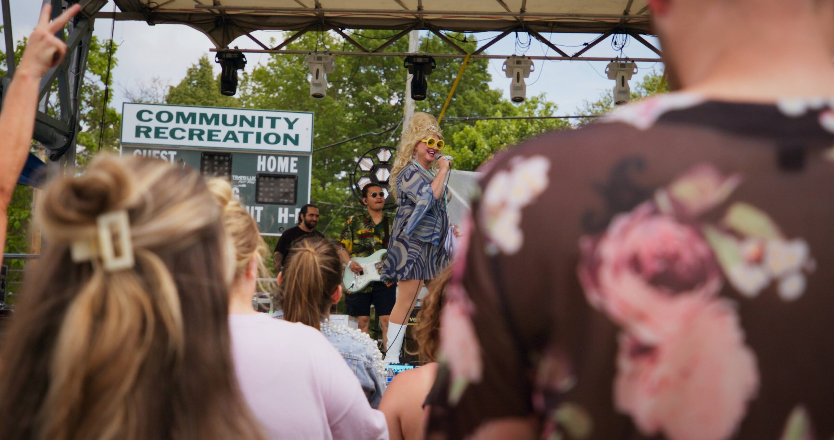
The hair jewel accessory at pixel (x=107, y=243) sits 1.44 m from the camera.
Looking at the spot at (x=88, y=225) and the spot at (x=16, y=129), what sits nearer the lens is the spot at (x=88, y=225).
The photo places the spot at (x=512, y=198) at a depth of 1.40 m.
Relative to the camera, the spot at (x=783, y=333) sits at a depth of 1.38 m.
